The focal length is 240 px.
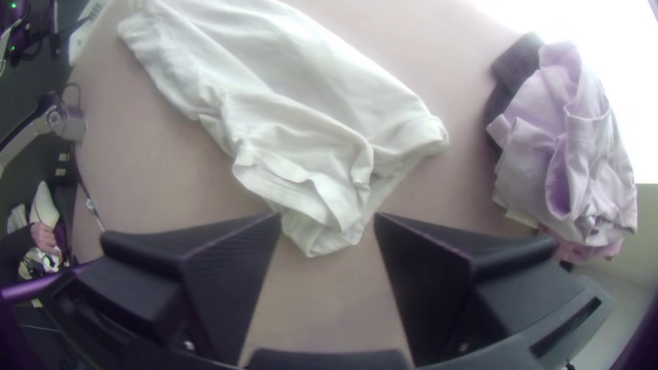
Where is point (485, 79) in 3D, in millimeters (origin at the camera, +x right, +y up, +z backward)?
(206, 102, -249)

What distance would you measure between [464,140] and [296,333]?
334mm

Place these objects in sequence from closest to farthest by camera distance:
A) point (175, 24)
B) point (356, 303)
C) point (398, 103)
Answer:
point (398, 103), point (356, 303), point (175, 24)

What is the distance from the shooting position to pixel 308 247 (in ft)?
0.805

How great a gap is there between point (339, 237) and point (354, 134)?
0.370ft

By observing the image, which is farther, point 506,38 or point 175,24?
point 175,24

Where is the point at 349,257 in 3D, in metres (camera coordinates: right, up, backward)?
(0.023, -0.116, -0.254)

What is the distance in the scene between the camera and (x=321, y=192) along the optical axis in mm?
227

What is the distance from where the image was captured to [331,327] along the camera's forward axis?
251 mm

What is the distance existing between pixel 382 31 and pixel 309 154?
0.593 ft

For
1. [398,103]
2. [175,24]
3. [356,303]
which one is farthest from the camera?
[175,24]

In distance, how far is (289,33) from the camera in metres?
0.248

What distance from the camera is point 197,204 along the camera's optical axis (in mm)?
272

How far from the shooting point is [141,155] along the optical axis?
0.285 m

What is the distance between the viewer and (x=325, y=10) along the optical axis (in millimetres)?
270

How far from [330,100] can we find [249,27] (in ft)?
0.549

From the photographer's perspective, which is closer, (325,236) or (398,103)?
(398,103)

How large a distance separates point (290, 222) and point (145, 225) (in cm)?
25.6

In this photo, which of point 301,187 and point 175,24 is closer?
point 301,187

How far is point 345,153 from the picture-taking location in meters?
0.238

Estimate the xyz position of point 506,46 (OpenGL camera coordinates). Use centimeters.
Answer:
(26.4, 16.5, -24.7)

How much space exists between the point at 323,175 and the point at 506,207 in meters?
0.234

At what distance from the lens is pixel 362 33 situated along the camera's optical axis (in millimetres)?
264
